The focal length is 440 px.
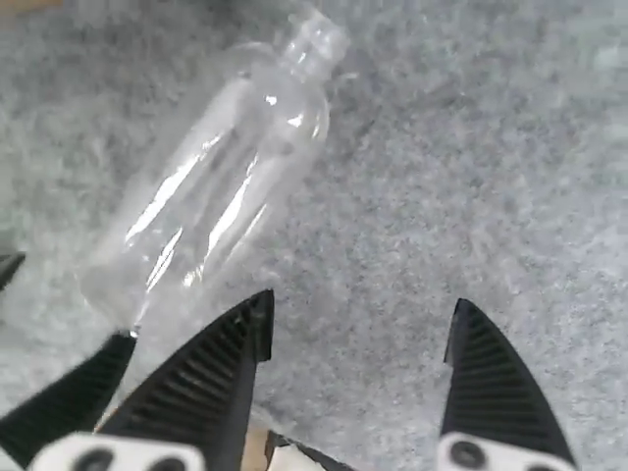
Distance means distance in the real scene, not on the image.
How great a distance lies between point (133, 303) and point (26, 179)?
6.2 cm

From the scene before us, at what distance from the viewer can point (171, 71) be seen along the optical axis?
151 millimetres

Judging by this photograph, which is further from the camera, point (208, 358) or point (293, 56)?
point (293, 56)

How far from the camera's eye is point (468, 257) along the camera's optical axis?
171mm

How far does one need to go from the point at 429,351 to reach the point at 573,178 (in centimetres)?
8.7

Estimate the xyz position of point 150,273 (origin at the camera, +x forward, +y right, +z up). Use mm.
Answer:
(178, -69, -15)

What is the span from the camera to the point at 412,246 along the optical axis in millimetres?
171

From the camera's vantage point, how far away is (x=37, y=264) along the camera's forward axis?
17.9 centimetres

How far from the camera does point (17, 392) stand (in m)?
0.202

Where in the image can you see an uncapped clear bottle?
(216, 206)

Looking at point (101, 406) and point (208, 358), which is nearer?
point (208, 358)

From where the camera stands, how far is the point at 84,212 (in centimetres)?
17.0

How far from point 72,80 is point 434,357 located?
17.4 cm

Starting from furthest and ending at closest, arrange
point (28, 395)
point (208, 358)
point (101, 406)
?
point (28, 395), point (101, 406), point (208, 358)

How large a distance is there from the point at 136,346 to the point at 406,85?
5.98 inches

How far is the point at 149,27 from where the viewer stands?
146 mm

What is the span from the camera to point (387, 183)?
16.2 centimetres

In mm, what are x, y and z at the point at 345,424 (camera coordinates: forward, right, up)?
(202, 11, -86)
